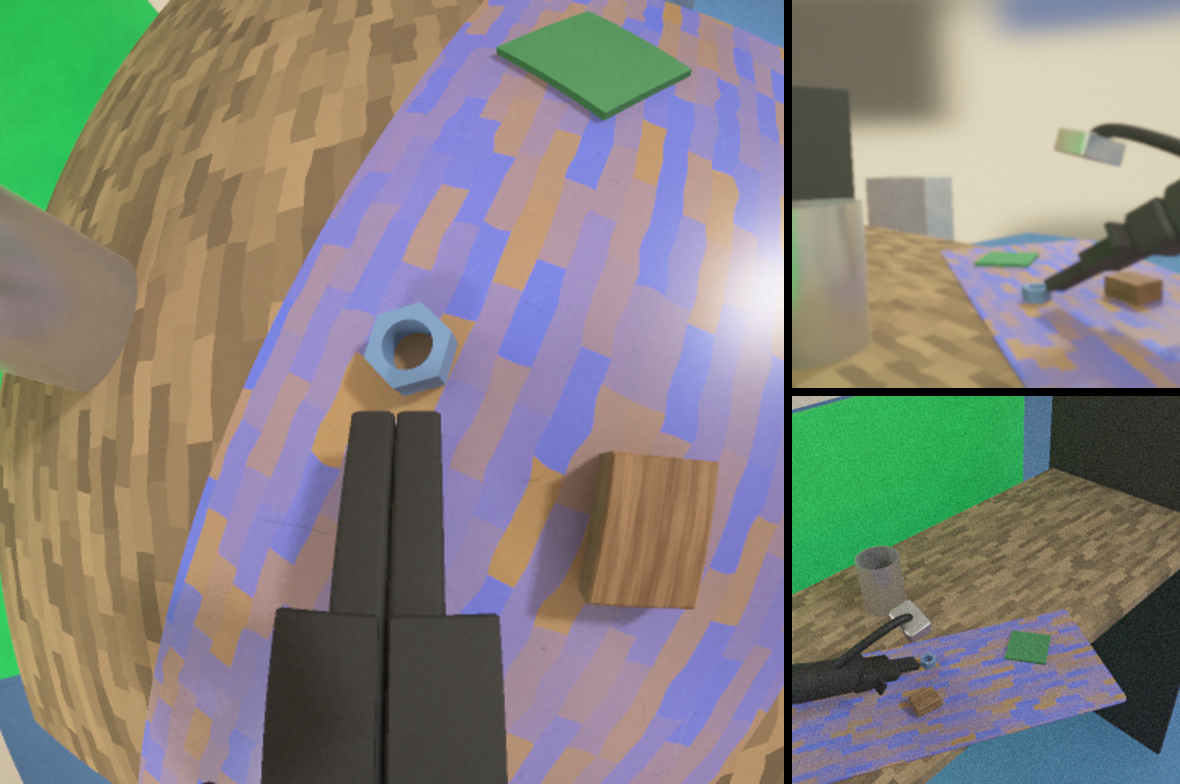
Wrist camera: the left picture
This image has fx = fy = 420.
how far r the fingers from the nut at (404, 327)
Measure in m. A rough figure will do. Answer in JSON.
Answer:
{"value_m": 0.03}
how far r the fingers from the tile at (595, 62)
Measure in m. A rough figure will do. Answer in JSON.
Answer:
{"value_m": 0.20}
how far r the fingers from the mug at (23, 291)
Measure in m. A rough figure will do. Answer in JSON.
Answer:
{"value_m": 0.18}
